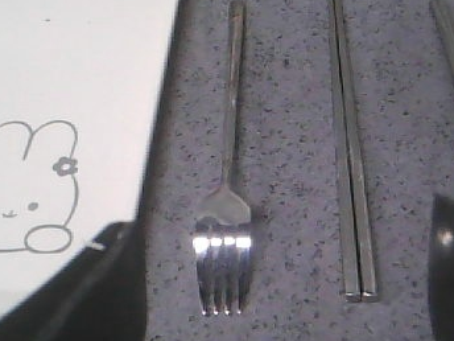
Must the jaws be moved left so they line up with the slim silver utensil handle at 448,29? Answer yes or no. no
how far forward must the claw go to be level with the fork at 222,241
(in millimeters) ~143 mm
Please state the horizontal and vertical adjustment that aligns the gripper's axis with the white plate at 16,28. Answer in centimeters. 15.5 cm left and 2.9 cm down
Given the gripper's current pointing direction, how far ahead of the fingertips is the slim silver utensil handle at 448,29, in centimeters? ~25.3 cm
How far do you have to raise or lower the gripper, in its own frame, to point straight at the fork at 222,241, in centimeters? 9.1 cm down
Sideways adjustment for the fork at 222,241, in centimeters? 2.8 cm left
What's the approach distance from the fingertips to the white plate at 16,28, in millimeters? ~263 mm
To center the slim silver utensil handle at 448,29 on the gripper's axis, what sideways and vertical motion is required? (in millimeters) 90 mm right and 27 mm down
